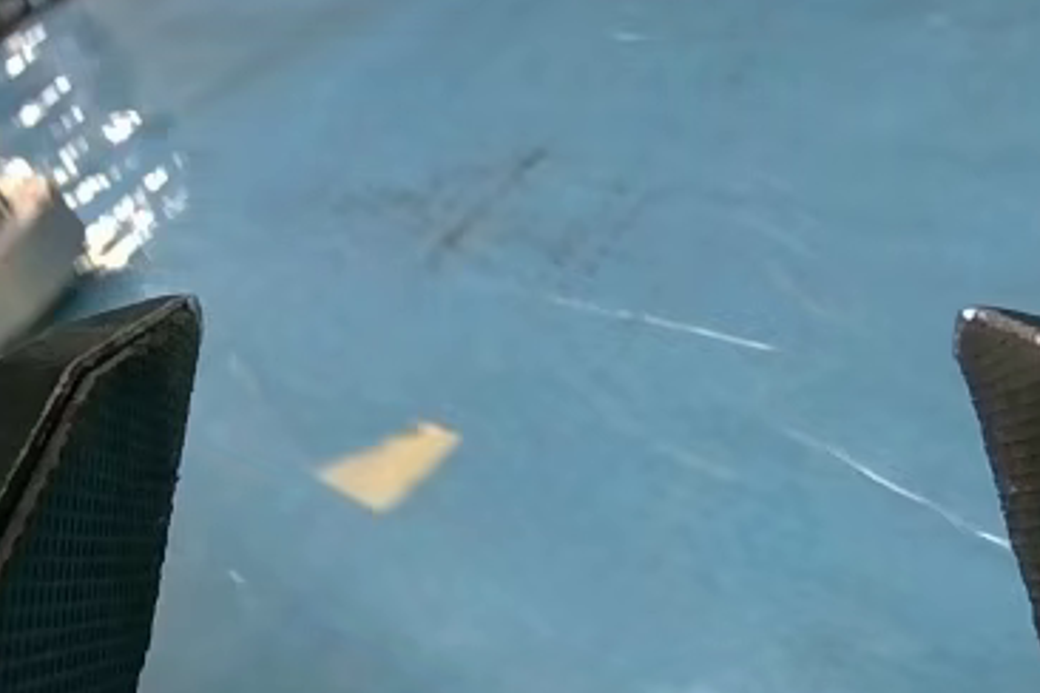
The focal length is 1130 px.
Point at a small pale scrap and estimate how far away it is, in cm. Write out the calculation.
Pixel: (379, 475)
Edge pixels: (345, 494), (458, 440)
Apparent span = √((458 - 345)² + (494 - 440)²) = 125 px
Actual span ≈ 3.1 cm
Depth = focal length × actual span / apparent span = 1130 × 3.1 / 125 = 28.0 cm
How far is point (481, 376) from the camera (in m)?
0.28
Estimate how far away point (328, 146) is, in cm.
45.3
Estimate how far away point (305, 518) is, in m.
0.27
